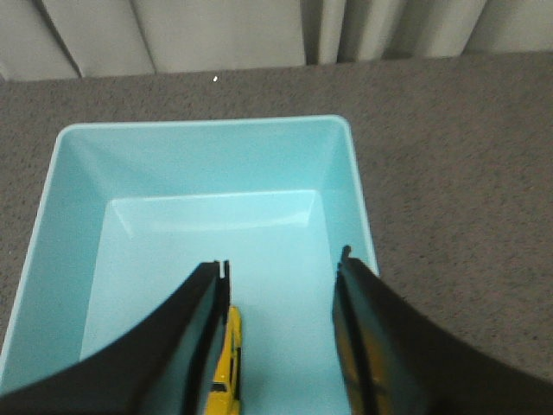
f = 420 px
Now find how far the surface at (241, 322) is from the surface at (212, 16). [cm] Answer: Just about 33 cm.
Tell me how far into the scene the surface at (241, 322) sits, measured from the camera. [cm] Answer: Close to 37 cm.
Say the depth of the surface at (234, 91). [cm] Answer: 52 cm.
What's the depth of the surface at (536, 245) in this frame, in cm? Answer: It's 42 cm away.
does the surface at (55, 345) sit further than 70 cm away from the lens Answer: no
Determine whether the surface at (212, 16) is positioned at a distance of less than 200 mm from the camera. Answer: no
